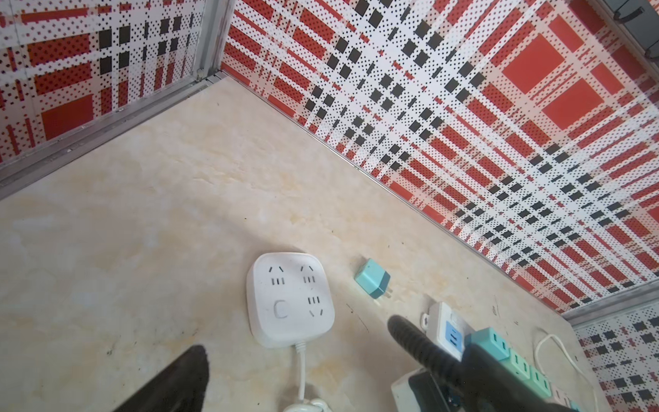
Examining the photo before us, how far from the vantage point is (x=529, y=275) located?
0.756 meters

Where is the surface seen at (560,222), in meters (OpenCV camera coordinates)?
(0.586, 0.039, 0.645)

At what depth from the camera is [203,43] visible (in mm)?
523

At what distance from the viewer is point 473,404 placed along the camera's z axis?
0.084m

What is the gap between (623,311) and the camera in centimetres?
70.4

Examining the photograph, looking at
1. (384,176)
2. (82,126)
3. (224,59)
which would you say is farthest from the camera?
(384,176)

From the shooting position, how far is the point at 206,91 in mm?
482

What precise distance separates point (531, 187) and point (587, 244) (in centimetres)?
23.8

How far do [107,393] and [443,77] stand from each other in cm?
62.9

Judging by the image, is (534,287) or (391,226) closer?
(391,226)

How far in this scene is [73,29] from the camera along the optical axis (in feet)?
0.967

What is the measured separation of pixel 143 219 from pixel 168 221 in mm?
23

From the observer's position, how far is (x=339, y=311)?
359mm

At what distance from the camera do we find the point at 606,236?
0.634m

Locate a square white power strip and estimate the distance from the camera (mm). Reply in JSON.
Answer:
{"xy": [263, 324], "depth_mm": 268}

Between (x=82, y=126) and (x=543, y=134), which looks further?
(x=543, y=134)

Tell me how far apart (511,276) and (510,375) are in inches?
33.67

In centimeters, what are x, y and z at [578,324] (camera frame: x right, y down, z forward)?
(76.2, 34.1, 77.2)
